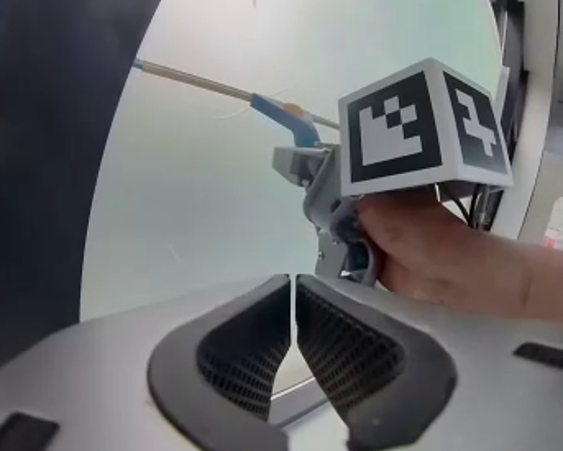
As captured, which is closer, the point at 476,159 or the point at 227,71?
the point at 476,159

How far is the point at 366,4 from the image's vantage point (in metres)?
0.291

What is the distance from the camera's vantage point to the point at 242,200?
0.328m

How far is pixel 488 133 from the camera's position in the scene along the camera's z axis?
4.30 inches

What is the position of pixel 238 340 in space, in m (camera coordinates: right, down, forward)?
(-0.014, 0.039, 0.085)

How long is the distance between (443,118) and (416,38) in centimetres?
51.7

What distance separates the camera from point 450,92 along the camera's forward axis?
99 millimetres

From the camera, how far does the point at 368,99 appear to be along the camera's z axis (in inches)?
5.03

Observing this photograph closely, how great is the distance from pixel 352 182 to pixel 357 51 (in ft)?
1.064

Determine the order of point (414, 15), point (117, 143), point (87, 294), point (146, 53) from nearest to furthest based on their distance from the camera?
point (146, 53) → point (117, 143) → point (87, 294) → point (414, 15)

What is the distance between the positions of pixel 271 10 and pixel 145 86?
17.6 cm

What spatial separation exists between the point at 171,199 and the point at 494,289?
0.299 m

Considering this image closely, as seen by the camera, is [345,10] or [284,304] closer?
[284,304]

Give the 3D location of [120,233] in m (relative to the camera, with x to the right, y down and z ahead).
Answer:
(-0.177, 0.017, 0.256)

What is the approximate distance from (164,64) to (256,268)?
31.0 centimetres

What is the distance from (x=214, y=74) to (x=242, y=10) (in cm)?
8.3

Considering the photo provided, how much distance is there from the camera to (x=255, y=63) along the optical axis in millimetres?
247

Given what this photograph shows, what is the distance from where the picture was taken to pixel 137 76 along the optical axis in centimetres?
19.0

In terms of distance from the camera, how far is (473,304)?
0.133 metres

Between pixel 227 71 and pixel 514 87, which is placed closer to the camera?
pixel 227 71

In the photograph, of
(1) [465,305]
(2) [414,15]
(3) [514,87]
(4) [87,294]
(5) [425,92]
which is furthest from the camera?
(3) [514,87]

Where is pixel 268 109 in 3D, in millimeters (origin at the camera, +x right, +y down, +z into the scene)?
(-17, -139, 275)

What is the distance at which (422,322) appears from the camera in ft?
0.233
